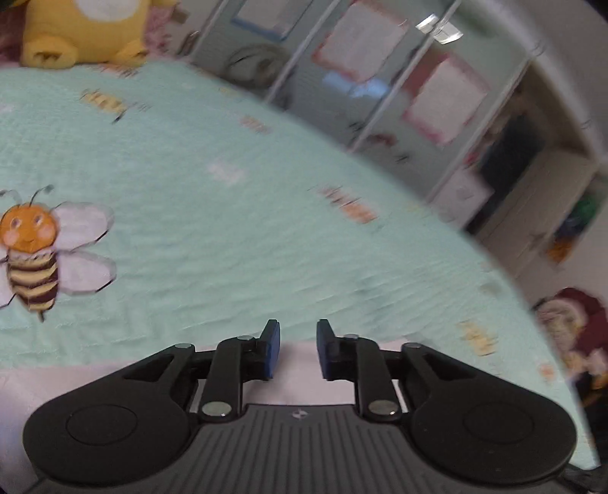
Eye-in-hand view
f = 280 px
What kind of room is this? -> Likely a bedroom
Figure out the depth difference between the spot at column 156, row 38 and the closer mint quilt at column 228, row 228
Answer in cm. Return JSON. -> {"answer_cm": 58.2}
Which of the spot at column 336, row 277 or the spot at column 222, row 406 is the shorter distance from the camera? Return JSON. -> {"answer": "spot at column 222, row 406"}
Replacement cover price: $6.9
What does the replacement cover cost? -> $6.9
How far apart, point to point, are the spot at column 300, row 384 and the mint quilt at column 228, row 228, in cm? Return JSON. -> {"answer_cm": 15.5}
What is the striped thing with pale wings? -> A cartoon bee design
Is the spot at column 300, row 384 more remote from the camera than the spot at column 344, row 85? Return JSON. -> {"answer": false}
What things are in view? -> Quilt, yellow plush toy, glass-fronted panels, papers, door, gripper
